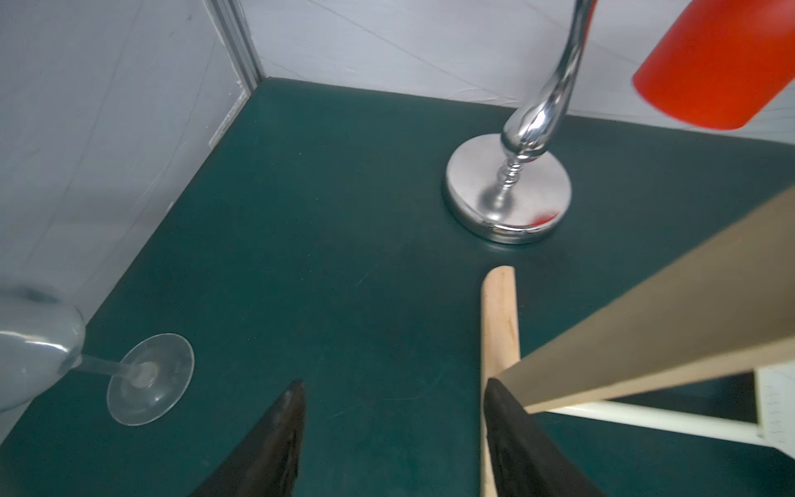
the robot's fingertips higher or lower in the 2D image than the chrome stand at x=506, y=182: lower
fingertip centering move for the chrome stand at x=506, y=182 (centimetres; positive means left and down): -12.9, -0.1
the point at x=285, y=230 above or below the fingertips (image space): above
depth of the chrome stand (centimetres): 31.9
